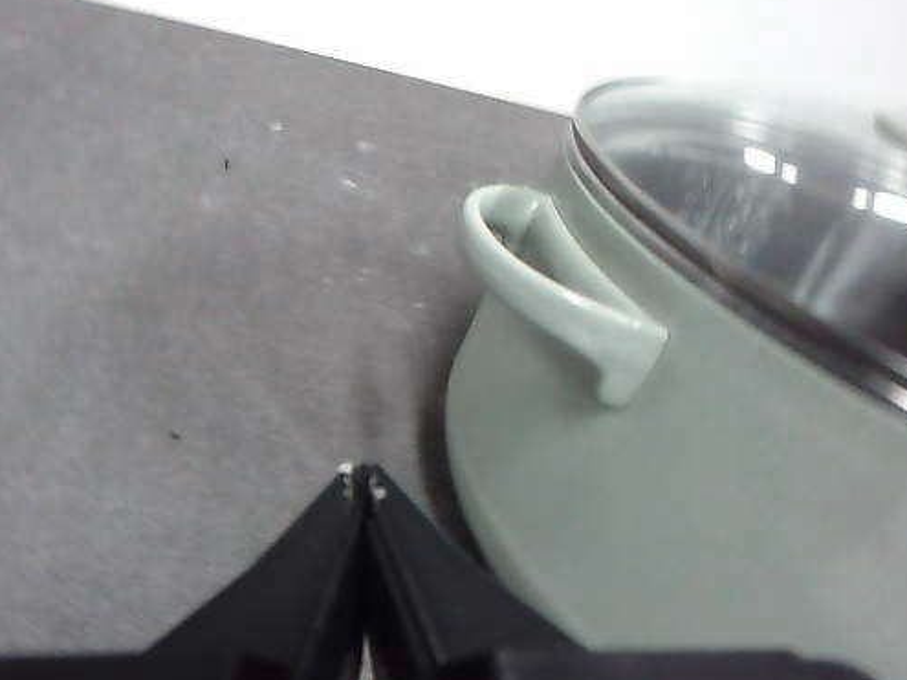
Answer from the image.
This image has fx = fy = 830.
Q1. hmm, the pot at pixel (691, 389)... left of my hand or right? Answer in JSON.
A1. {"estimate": "right"}

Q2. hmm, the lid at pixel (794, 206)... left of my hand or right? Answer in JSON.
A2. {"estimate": "right"}

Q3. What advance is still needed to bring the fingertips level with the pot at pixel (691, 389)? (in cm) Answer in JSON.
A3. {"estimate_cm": 6.5}

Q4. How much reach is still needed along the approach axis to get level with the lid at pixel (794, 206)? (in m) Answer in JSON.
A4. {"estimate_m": 0.228}

